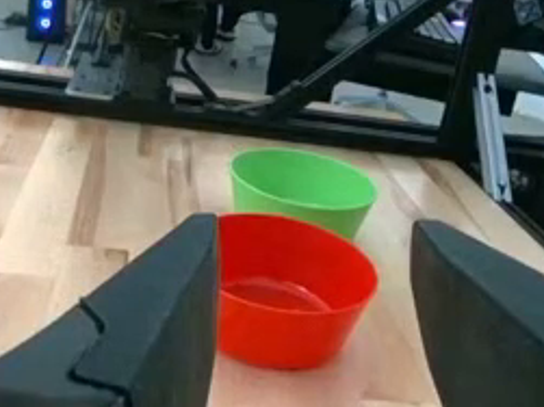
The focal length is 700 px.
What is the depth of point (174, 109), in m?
0.63
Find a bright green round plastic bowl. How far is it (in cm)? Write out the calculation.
Position in the image: (293, 182)
Endpoints: (229, 171), (371, 205)
Apparent size = sqrt((371 - 229)^2 + (205 - 171)^2) = 146 px
Physical size: about 10.5 cm
Distance from the camera = focal length * physical size / apparent size = 700 * 10.5 / 146 = 50.3 cm
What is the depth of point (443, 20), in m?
0.78
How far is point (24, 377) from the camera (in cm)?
5.9
